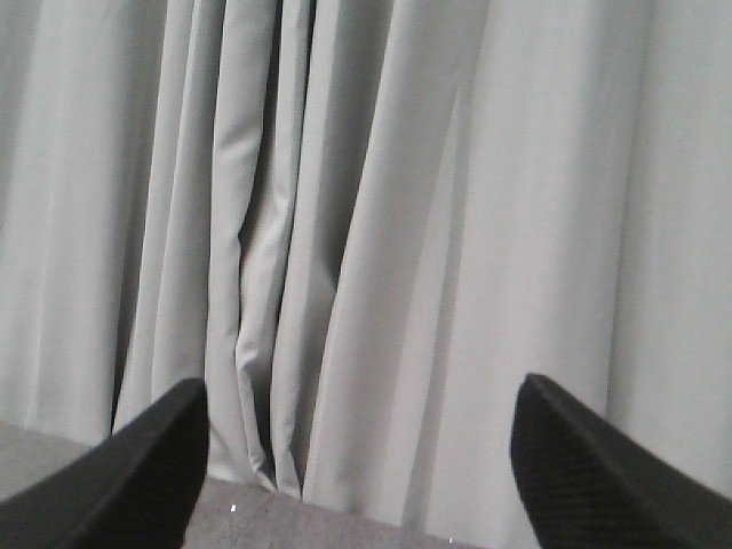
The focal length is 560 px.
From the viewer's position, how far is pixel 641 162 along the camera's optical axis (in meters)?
0.547

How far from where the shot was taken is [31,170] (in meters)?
0.681

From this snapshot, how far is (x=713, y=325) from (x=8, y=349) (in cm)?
75.9

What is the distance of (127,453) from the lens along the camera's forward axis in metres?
0.082

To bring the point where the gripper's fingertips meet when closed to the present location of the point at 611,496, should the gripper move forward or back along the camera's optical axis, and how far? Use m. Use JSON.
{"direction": "back", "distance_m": 0.042}

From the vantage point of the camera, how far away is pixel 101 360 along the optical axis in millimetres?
634

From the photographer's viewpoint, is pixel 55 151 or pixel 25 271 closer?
pixel 55 151

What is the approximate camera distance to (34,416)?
0.650 metres

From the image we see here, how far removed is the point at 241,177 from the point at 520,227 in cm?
28.6

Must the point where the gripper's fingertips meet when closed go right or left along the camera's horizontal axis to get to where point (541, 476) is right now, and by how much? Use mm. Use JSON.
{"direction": "right", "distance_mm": 30}

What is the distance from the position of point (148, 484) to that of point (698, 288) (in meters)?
0.544

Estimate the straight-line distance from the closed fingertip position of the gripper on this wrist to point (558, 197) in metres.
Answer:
0.448

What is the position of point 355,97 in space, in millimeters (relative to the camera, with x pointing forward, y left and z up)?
(568, 15, 167)

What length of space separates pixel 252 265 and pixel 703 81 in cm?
46.0

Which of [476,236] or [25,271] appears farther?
[25,271]

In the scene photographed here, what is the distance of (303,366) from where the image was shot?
57.4 centimetres

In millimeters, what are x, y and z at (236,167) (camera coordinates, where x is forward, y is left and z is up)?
(571, 136, 97)

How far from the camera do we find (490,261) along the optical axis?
0.578 meters

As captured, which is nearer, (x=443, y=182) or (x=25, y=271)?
(x=443, y=182)

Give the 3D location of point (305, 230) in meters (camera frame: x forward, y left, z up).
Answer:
(0.556, 0.064, 0.032)

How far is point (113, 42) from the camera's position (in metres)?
0.611

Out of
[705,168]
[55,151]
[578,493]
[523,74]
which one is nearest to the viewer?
[578,493]

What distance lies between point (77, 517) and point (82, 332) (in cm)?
63.4

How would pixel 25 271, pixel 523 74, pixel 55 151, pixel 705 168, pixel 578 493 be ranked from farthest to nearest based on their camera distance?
pixel 25 271
pixel 55 151
pixel 523 74
pixel 705 168
pixel 578 493

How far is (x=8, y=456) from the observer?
57.4cm

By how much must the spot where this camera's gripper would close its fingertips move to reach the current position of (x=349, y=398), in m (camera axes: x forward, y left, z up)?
(0.455, 0.022, -0.107)

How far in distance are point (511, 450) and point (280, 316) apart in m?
0.472
